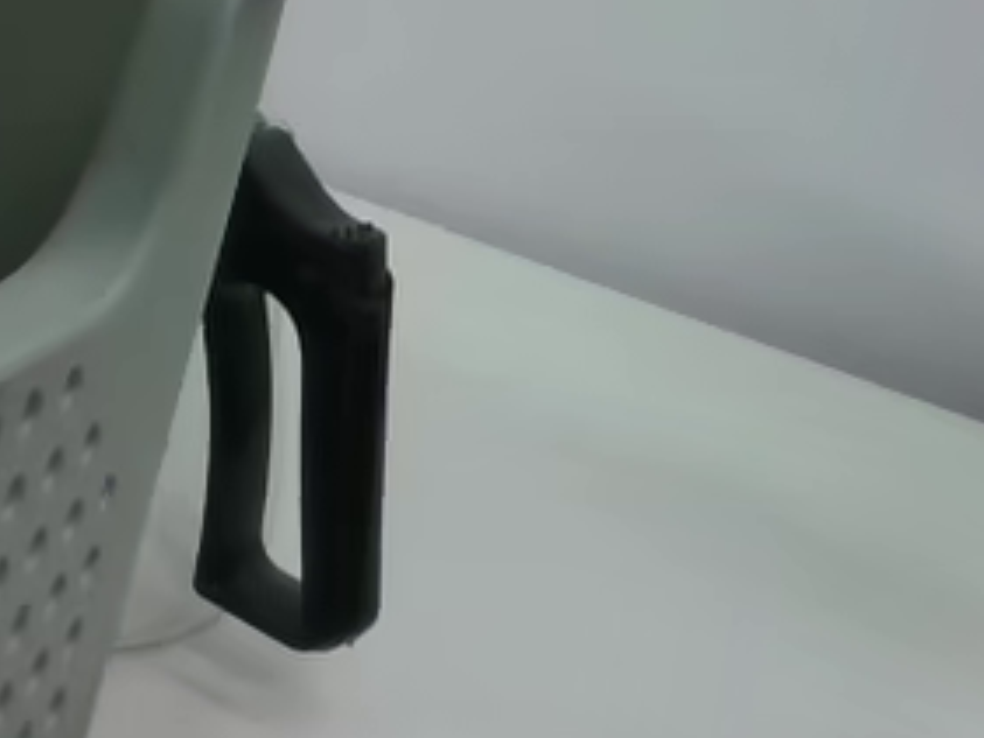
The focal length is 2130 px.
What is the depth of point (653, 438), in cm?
71.4
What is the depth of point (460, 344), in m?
0.751
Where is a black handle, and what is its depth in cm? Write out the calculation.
Position in the image: (295, 250)
Opposite edges: (284, 644), (304, 159)
Apparent size = √((304 - 284)² + (644 - 159)²) = 485 px
Physical size ≈ 10.5 cm
Depth = focal length · physical size / apparent size = 2130 · 10.5 / 485 = 46.1 cm
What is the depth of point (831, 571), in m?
0.644
